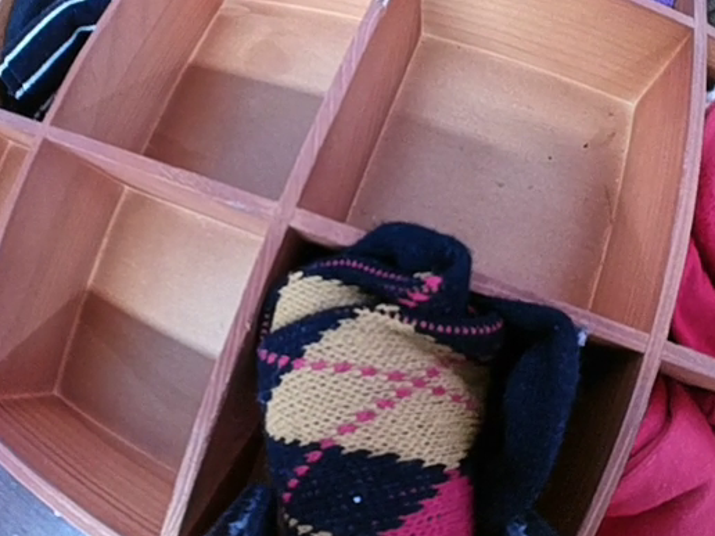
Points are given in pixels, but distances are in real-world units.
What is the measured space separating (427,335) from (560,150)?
92 mm

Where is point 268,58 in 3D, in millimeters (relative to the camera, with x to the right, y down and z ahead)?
(-32, -75, 156)

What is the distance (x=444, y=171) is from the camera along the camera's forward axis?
139 millimetres

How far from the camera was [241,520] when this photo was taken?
0.076 m

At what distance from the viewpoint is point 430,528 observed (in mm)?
66

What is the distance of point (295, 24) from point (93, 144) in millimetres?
88

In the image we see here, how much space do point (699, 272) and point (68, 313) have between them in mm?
196

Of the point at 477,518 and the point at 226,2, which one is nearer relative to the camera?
the point at 477,518

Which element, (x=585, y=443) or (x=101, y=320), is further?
(x=101, y=320)

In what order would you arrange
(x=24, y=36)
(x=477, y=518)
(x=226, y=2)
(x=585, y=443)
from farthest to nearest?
1. (x=226, y=2)
2. (x=24, y=36)
3. (x=585, y=443)
4. (x=477, y=518)

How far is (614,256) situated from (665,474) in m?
0.063

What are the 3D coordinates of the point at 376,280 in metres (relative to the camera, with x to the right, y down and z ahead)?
(0.003, 0.002, 0.080)

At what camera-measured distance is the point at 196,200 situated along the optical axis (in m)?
0.115

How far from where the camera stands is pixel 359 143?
0.414ft

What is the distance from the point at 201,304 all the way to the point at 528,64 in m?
0.133

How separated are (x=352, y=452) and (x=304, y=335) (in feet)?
0.068

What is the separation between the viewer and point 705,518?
7.8 cm

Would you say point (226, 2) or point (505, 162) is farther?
point (226, 2)

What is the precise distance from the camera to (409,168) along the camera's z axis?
5.54 inches

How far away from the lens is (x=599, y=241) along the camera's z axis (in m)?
0.129

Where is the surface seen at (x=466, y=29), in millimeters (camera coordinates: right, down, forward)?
(35, -77, 136)

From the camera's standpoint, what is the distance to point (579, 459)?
9.4 centimetres

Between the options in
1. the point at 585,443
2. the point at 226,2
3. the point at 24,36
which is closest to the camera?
the point at 585,443
